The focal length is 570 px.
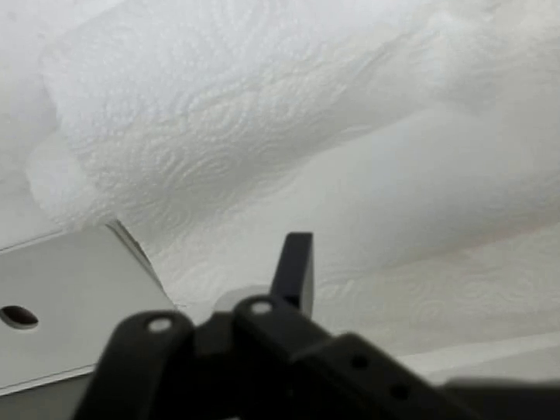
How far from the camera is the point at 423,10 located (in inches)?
8.97

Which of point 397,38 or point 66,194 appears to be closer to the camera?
point 397,38

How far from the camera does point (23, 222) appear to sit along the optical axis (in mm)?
329

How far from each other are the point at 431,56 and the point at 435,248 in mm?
106

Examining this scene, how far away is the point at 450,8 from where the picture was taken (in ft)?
0.742

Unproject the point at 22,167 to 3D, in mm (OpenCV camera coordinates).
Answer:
(-127, -21, 305)

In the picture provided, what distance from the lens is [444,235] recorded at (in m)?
0.289

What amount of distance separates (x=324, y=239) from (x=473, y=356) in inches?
5.69

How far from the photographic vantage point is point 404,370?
0.090 metres

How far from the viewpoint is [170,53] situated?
0.246 meters

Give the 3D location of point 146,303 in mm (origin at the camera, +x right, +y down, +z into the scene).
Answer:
(-79, 56, 361)

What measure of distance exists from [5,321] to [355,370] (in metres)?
0.349

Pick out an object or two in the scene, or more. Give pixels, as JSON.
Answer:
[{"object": "embossed sheet", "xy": [228, 91]}]

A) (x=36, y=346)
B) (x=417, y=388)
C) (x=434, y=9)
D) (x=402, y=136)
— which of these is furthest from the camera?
(x=36, y=346)

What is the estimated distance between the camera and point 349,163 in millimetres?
276

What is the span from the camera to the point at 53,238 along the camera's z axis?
334mm

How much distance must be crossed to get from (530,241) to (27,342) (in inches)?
12.63

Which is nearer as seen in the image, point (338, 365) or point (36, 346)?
point (338, 365)
